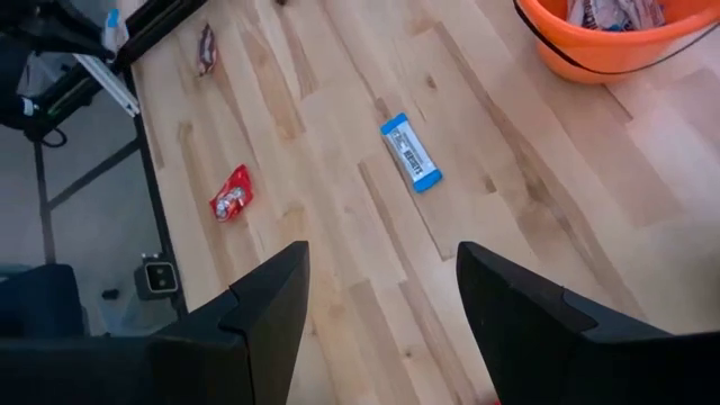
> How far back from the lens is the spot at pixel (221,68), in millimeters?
595 millimeters
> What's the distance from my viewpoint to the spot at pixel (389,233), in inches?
17.2 inches
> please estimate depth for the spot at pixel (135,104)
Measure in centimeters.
65.6 centimeters
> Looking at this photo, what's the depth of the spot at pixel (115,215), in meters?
1.977 meters
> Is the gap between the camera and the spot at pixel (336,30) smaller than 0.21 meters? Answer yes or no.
No
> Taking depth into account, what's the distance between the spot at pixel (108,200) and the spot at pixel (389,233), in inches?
83.9 inches
